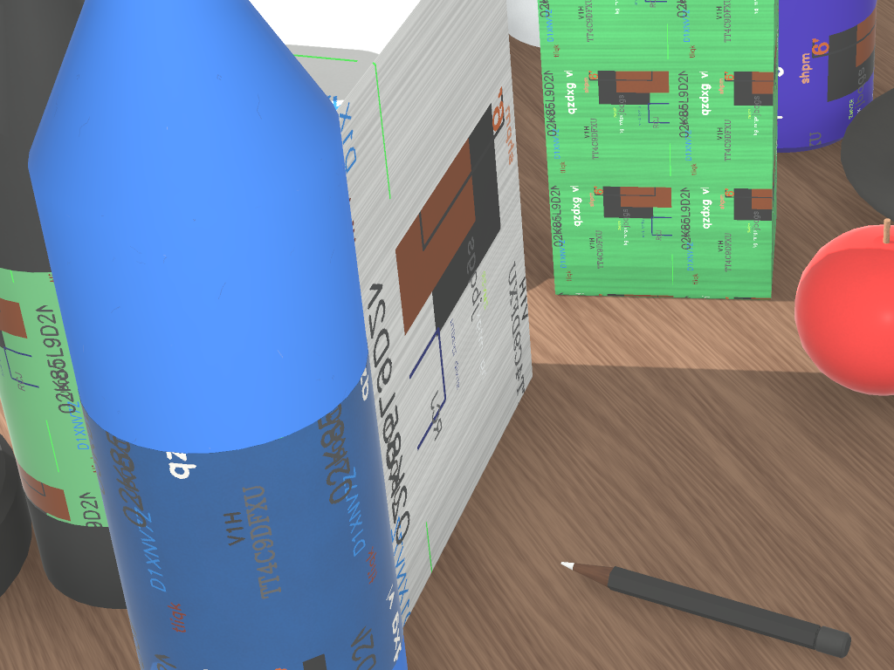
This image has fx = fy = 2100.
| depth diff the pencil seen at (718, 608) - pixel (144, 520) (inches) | 4.8 |
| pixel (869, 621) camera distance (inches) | 29.2 |
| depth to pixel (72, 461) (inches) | 29.1 |
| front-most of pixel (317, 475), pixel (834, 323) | pixel (317, 475) |
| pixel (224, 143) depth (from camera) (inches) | 21.8 |
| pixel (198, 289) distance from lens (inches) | 22.3 |
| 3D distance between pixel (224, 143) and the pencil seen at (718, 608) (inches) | 11.2 |
